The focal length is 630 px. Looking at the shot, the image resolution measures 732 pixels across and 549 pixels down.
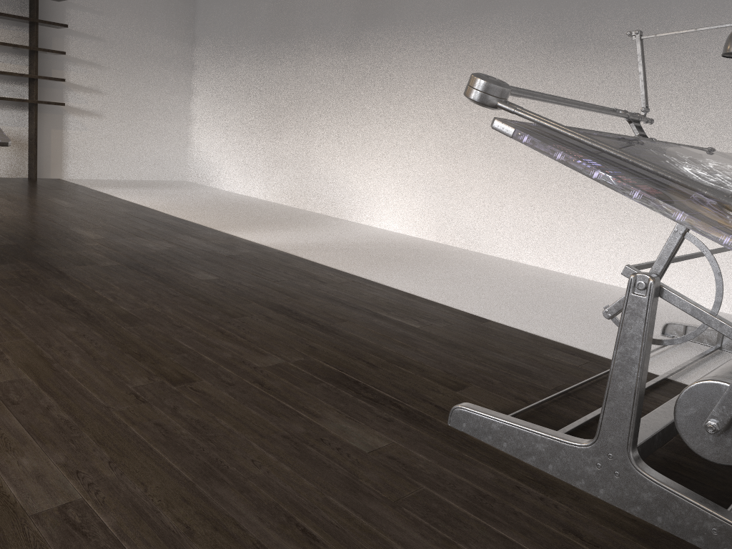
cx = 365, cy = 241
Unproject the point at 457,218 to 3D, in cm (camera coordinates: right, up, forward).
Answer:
(74, 19, 511)

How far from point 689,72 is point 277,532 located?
12.0ft

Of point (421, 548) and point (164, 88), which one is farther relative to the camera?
point (164, 88)

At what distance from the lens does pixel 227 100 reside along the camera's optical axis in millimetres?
7328

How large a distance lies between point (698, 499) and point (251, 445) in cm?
109

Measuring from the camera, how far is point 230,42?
23.7 ft

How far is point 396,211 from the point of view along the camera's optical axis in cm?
557

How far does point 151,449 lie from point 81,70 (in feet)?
21.0

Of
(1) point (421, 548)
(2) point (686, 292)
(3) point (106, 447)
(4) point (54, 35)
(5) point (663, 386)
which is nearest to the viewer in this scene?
(1) point (421, 548)

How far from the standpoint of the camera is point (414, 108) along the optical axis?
17.6 feet

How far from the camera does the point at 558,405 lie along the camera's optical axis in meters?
2.14

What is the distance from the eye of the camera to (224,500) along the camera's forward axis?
1.43m

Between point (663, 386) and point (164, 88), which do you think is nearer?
point (663, 386)

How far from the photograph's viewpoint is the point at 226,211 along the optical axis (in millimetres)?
5828

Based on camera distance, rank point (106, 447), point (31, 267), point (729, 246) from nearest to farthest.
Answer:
point (729, 246), point (106, 447), point (31, 267)

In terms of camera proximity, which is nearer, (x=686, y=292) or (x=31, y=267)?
(x=31, y=267)

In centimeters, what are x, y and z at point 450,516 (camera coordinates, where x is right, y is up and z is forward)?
(19, -63, 145)

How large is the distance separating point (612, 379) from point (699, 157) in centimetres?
118

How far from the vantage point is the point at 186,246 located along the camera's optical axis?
411cm

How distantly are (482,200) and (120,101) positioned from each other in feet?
15.1

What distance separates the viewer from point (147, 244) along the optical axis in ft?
13.2

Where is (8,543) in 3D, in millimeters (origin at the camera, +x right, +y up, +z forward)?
(-690, -584, 1223)

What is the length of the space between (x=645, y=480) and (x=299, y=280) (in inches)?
89.6
